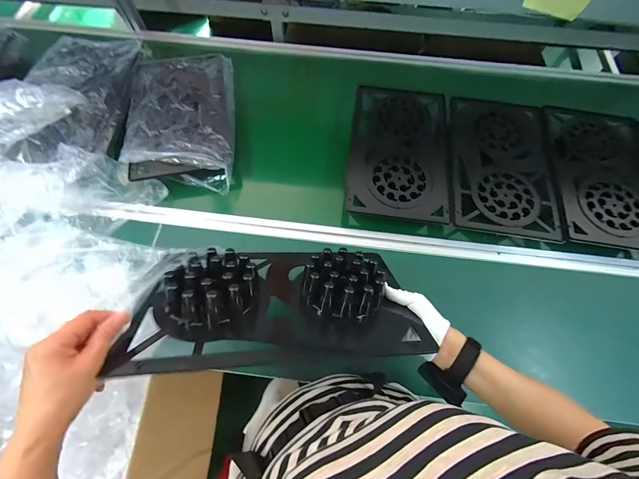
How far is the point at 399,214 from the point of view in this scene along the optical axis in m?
0.654

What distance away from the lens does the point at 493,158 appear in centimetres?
70.4

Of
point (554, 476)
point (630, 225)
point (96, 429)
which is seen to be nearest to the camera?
point (554, 476)

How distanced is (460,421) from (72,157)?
0.859 meters

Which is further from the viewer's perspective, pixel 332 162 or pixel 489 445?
pixel 332 162

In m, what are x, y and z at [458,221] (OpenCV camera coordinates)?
(0.320, -0.041, 0.656)

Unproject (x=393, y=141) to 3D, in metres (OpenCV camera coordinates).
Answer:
(0.190, -0.252, 0.729)

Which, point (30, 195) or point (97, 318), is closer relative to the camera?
point (97, 318)

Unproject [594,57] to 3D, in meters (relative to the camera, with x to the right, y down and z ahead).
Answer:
(1.601, -1.061, 1.657)

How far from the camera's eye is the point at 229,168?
684mm

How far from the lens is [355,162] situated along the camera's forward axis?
28.10 inches

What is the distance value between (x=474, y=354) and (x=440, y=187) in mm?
404

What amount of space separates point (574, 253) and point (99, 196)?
110.2 centimetres

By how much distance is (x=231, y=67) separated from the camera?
83.4cm

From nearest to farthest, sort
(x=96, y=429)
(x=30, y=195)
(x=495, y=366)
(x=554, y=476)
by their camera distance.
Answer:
1. (x=554, y=476)
2. (x=495, y=366)
3. (x=30, y=195)
4. (x=96, y=429)

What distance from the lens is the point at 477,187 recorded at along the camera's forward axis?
2.227ft

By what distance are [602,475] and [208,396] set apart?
782mm

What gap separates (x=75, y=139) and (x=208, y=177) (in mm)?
313

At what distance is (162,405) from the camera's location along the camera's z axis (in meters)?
0.677

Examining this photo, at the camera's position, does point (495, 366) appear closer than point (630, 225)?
Yes

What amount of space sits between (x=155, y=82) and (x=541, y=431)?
1062 millimetres

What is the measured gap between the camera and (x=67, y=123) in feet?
2.207

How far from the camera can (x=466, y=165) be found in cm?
69.9
